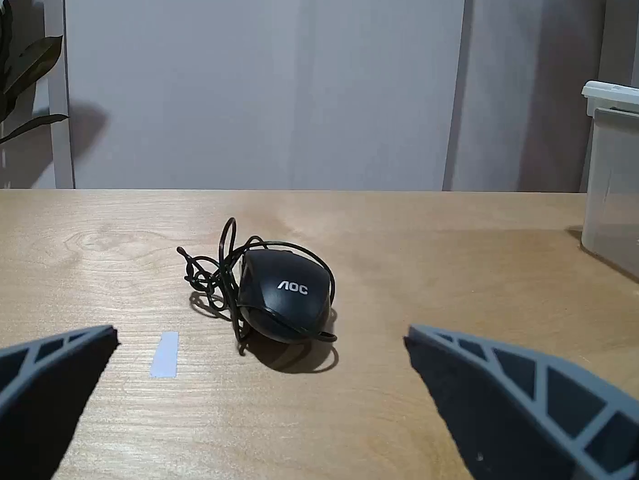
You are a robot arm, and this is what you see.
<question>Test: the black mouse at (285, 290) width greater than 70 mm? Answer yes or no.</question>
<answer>No.</answer>
